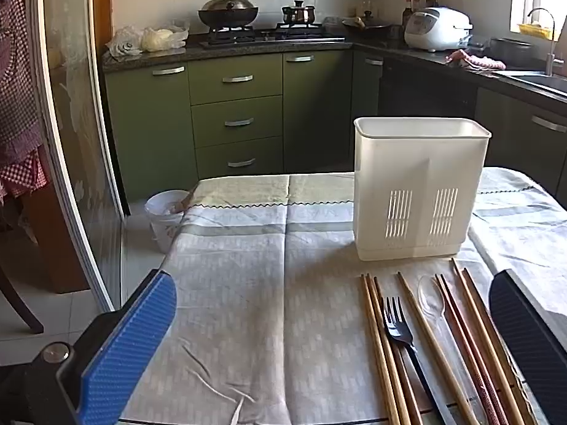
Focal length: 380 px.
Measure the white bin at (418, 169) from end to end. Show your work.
Actual size ≈ 16.6 cm
Edge pixels: (420, 256), (422, 118)
Size in pixels = √((422 - 420)² + (256 - 118)²) = 138 px
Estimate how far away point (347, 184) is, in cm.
62.4
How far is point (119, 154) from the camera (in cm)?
163.5
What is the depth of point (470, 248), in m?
0.463
